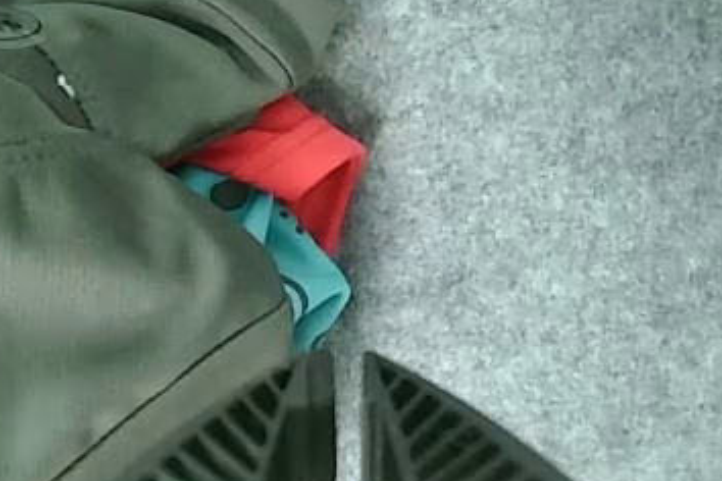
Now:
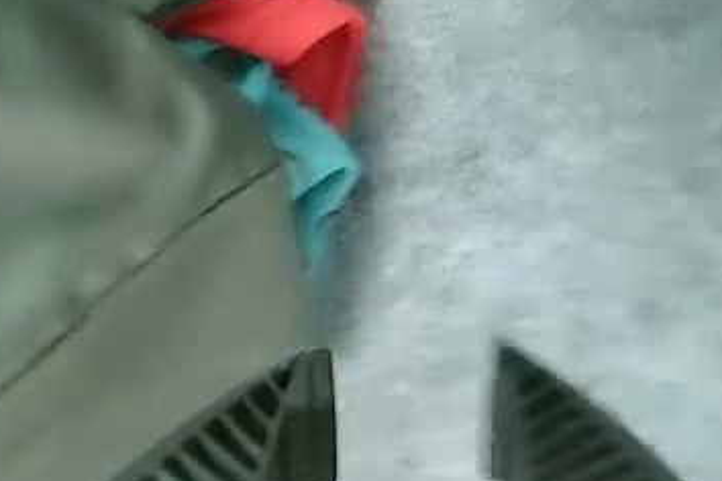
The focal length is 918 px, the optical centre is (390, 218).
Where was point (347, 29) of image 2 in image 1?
[349, 160]
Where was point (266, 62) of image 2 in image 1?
[271, 193]
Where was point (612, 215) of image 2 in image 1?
[590, 343]
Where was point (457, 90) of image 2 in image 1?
[452, 218]
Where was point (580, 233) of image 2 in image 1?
[558, 358]
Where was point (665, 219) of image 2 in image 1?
[639, 350]
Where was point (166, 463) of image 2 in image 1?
on the gripper
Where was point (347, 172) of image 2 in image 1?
[342, 295]
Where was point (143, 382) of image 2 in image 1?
out of view
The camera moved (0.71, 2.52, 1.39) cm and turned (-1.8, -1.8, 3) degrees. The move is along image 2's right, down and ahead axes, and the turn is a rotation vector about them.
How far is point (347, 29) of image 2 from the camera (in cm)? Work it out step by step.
Match in image 1: (349, 160)
Lens distortion: small
Without the rotation = (349, 160) rotated by (1.8, 1.8, -3) degrees = (374, 133)
Parallax in y = 133 - 29 = 104 px
Pixels from centre = 133 - 218 = -85 px
Depth = (focal length · move down - pixels from centre · move ahead) / parallax = (918 · 2.52 - (-85) · 1.39) / 104 = (2313.36 - (-118.15)) / 104 = 2431.51 / 104 = 23.4 cm
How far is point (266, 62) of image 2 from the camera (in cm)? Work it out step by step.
Match in image 1: (271, 193)
Lens distortion: small
Without the rotation = (271, 193) rotated by (1.8, 1.8, -3) degrees = (298, 170)
Parallax in y = 170 - 62 = 108 px
Pixels from centre = 170 - 218 = -48 px
Depth = (focal length · move down - pixels from centre · move ahead) / parallax = (918 · 2.52 - (-48) · 1.39) / 108 = (2313.36 - (-66.72)) / 108 = 2380.08 / 108 = 22.0 cm
